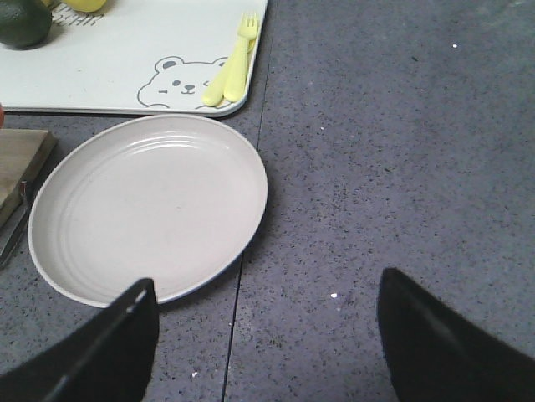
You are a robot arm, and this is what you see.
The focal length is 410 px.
- Using clock directions with 12 straight ahead, is the plate @ 159,198 nearer 9 o'clock or 3 o'clock for someone in front of the camera facing it?
- 3 o'clock.
- If the robot kept only the left half of the image, would the plate @ 159,198 still be visible?
- Yes.
- To reach the cutting board @ 25,148 from the image centre, should the gripper move away from or towards the image's left edge?
- Towards.
